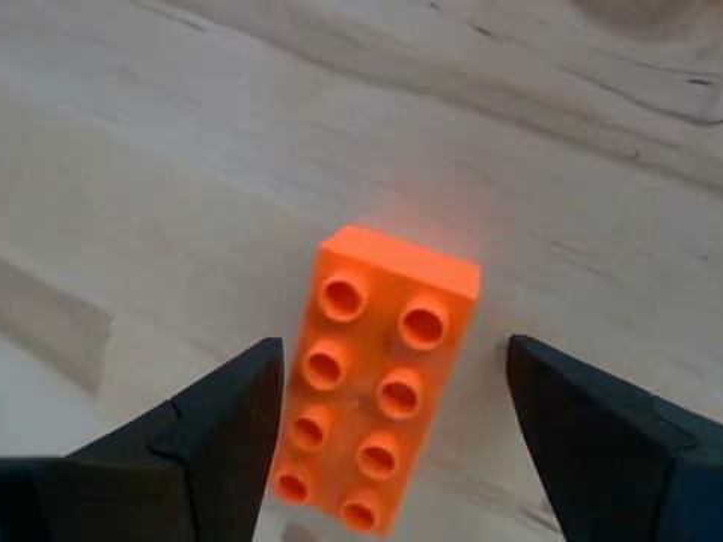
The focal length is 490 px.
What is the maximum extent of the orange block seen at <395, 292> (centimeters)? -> About 6.3 centimeters
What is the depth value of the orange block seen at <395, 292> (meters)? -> About 0.093 meters
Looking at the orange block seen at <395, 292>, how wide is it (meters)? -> About 0.030 meters
